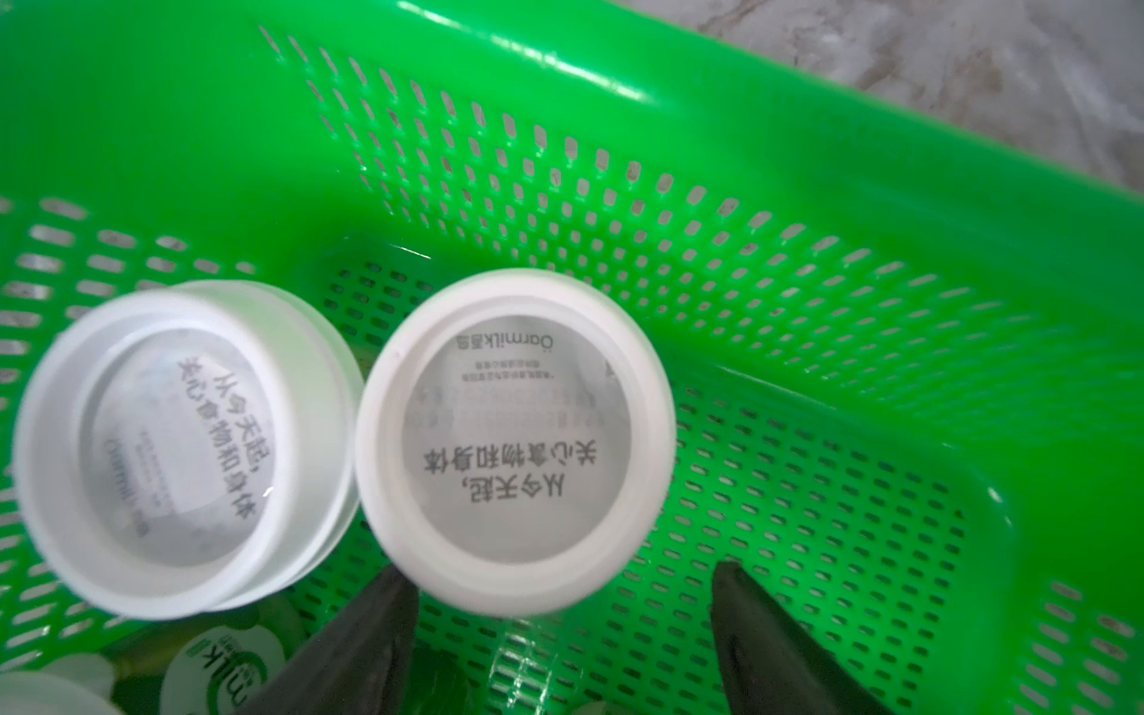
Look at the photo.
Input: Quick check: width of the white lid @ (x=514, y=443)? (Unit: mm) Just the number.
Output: 65
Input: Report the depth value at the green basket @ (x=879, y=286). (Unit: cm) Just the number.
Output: 9.2
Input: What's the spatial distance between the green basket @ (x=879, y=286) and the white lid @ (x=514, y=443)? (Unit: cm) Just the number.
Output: 9.0
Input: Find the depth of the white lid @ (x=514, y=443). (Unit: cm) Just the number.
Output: 9.1
